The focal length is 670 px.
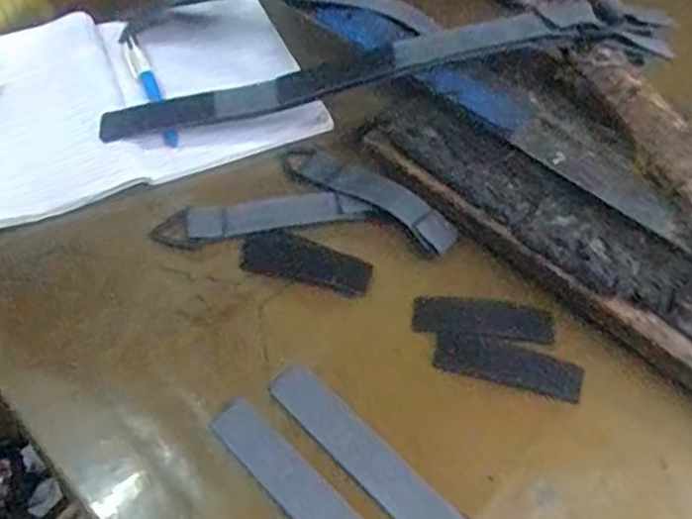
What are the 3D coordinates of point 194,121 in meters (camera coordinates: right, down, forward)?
(-0.116, -0.106, 0.509)

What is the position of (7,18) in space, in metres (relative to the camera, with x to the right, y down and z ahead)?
(-0.313, -0.223, 0.616)

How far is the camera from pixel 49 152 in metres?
0.510

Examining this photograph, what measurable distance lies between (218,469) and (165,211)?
0.197 m

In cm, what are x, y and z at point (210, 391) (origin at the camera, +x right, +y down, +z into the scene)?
(-8.1, 7.9, 39.8)

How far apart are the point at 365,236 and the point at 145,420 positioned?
0.185 metres

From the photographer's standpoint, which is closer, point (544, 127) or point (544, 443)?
point (544, 443)

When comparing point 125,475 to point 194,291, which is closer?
point 125,475

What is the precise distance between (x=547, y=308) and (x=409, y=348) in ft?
0.286

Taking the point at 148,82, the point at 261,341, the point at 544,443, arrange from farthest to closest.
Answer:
1. the point at 148,82
2. the point at 261,341
3. the point at 544,443

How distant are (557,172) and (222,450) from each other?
0.870 feet

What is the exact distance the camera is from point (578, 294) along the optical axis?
0.395m

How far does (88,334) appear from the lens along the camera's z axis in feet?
1.428

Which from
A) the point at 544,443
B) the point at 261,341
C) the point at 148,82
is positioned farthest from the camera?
the point at 148,82

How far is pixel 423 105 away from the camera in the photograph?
45.6 centimetres

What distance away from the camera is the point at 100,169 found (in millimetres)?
493

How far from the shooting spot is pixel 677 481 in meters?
0.358

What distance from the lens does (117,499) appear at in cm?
37.0

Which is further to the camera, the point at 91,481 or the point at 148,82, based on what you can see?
the point at 148,82

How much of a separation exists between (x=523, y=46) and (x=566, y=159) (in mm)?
91

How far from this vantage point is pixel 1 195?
0.483m

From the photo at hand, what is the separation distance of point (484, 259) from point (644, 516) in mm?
169

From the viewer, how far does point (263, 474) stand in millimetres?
367
